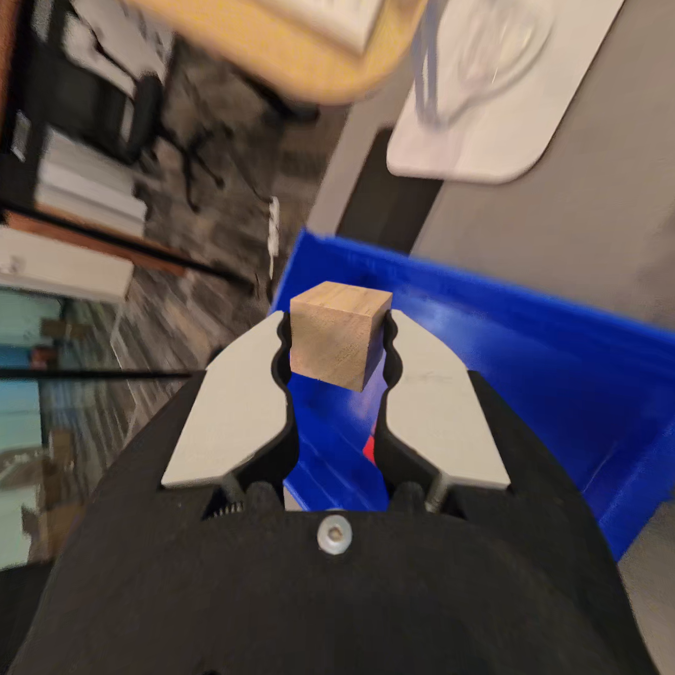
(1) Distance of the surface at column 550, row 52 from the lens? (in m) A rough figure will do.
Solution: 0.24 metres.
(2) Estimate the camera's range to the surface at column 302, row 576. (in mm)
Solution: 44 millimetres.
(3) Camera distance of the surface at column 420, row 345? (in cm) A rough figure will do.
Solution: 10 centimetres.
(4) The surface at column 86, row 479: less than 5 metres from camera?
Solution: Yes.
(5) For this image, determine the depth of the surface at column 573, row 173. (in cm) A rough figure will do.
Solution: 23 centimetres.
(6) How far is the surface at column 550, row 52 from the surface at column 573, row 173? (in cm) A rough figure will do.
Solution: 11 centimetres.
